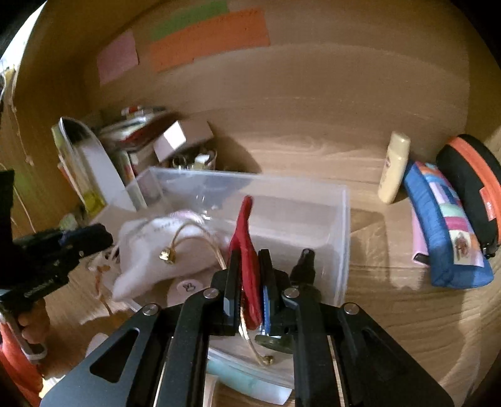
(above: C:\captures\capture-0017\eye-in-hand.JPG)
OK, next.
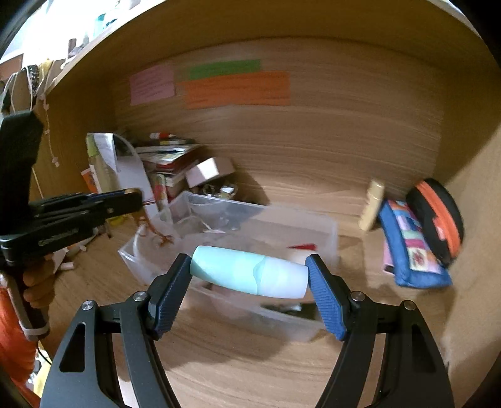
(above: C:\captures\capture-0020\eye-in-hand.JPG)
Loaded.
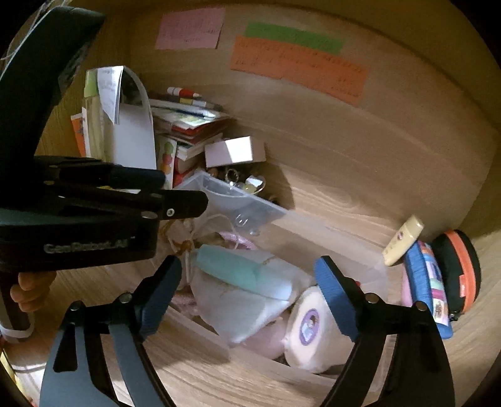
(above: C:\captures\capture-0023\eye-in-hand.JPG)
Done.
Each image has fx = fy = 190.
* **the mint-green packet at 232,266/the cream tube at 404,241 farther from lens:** the cream tube
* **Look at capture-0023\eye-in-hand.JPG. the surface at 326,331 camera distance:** 92mm
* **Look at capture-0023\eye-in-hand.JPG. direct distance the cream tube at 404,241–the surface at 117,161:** 509mm
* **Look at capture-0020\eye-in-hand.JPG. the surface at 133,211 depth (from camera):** 161mm
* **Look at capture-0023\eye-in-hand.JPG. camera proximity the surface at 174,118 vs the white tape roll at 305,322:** the white tape roll at 305,322
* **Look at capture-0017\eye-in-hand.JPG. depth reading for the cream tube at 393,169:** 195mm
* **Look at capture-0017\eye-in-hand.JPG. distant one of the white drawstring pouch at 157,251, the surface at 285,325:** the white drawstring pouch at 157,251
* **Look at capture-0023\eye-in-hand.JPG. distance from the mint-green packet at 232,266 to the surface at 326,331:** 76mm
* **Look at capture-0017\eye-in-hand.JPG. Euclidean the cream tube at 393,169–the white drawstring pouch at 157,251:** 274mm
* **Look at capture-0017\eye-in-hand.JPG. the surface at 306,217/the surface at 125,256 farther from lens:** the surface at 306,217
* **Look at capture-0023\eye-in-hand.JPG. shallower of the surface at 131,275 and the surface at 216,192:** the surface at 131,275
